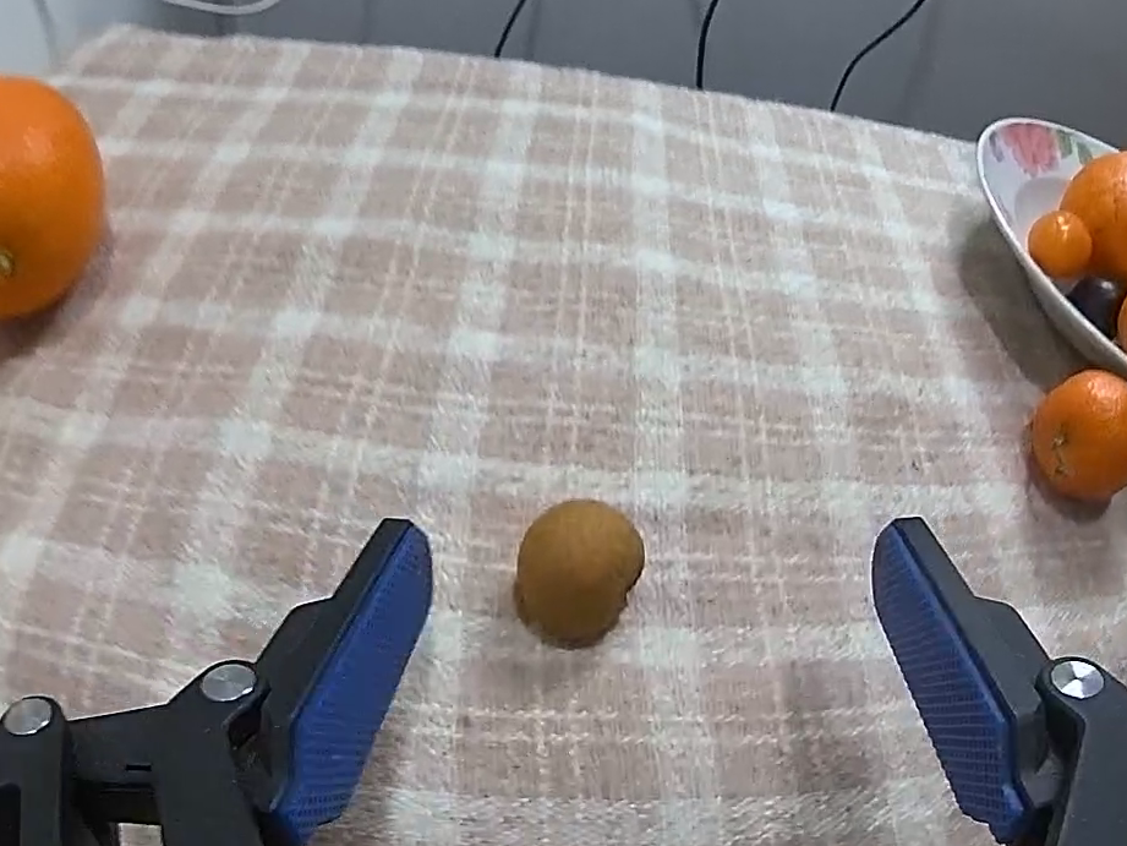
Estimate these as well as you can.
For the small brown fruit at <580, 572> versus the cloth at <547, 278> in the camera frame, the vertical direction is down.
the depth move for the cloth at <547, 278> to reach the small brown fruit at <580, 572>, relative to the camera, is closer
